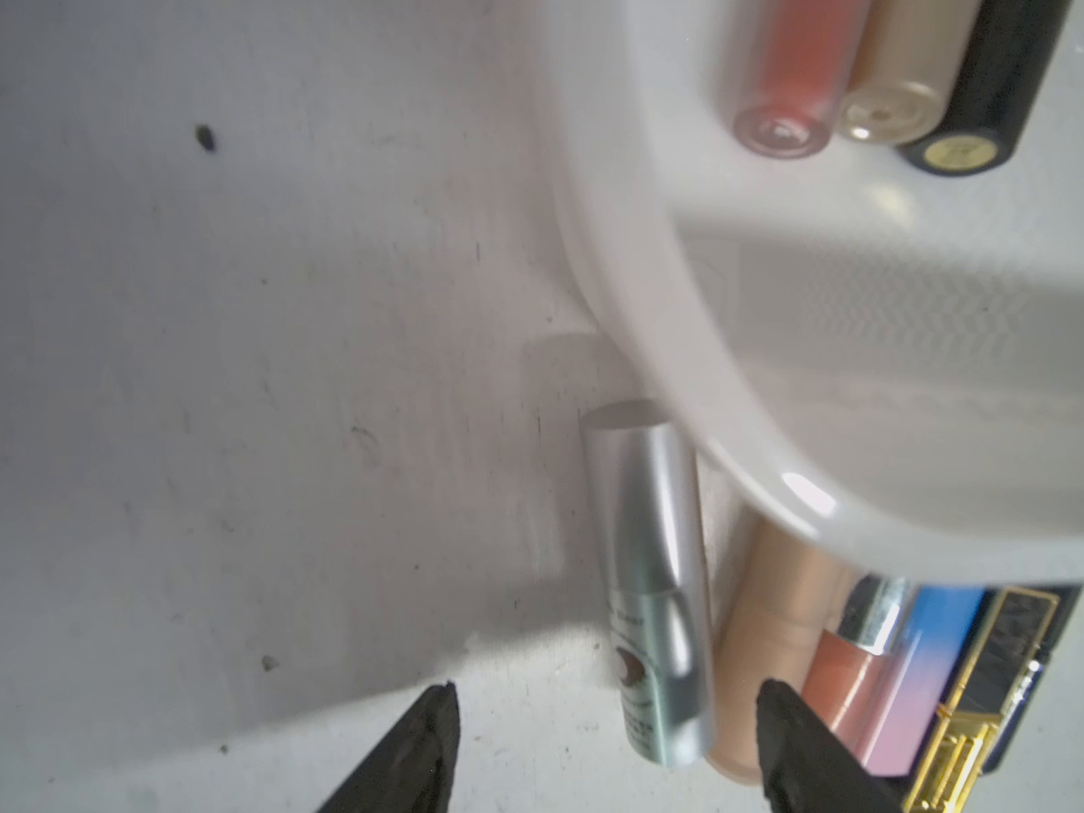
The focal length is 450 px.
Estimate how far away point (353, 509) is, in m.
0.097
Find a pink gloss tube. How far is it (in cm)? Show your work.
Position in the image: (810, 38)
Opposite edges: (756, 61), (846, 85)
Apparent span = √((846 - 756)² + (85 - 61)²) = 93 px
Real span ≈ 1.8 cm
Depth = focal length × real span / apparent span = 450 × 1.8 / 93 = 8.7 cm
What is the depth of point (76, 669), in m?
0.091
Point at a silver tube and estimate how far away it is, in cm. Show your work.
Position in the image: (638, 452)
Opposite edges: (607, 589), (706, 576)
Apparent span = √((706 - 607)² + (589 - 576)²) = 100 px
Real span ≈ 2.1 cm
Depth = focal length × real span / apparent span = 450 × 2.1 / 100 = 9.4 cm
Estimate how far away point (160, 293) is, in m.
0.082
